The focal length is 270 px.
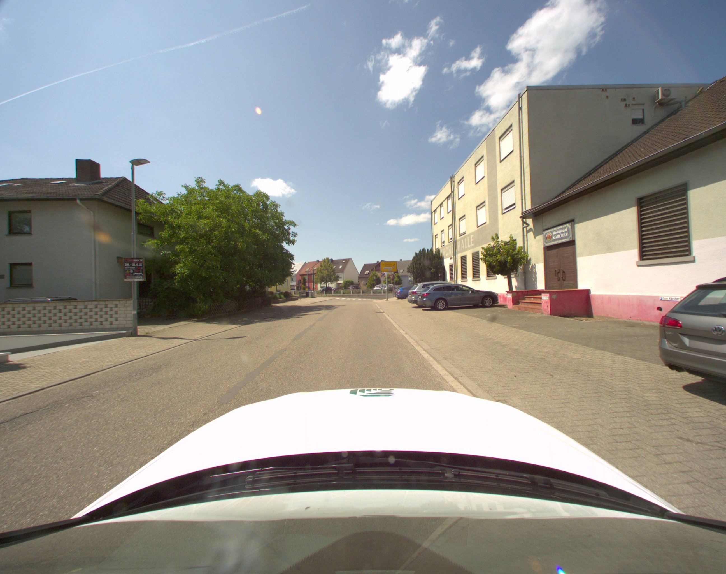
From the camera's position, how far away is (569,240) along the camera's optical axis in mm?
11792

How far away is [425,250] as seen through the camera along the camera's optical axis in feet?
98.6

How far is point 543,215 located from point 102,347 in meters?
18.2

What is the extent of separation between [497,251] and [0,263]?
86.0 ft

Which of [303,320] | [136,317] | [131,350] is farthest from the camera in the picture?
[303,320]

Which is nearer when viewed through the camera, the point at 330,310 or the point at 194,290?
the point at 194,290

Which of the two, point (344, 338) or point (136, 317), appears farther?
point (136, 317)

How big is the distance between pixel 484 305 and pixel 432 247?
18050 millimetres

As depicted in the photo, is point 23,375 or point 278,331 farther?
point 278,331

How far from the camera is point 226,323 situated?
1362 centimetres

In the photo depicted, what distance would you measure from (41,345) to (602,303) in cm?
2079

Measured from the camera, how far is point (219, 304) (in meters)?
16.6

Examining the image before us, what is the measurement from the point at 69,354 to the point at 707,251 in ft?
56.7

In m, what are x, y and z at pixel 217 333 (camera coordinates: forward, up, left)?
(10.99, -1.92, 6.09)

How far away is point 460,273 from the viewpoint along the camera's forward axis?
24511 mm

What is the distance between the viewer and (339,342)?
24.7 ft

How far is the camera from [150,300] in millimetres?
16409

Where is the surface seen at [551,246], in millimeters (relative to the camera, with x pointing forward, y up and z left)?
(12959, 1844, -8754)

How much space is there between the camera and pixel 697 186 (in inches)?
288

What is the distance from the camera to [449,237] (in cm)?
2721

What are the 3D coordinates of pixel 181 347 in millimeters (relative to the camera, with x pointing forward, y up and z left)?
(8167, -1850, 5603)

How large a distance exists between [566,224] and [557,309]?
3886mm

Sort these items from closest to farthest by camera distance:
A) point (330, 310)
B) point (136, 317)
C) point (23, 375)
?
point (23, 375)
point (136, 317)
point (330, 310)
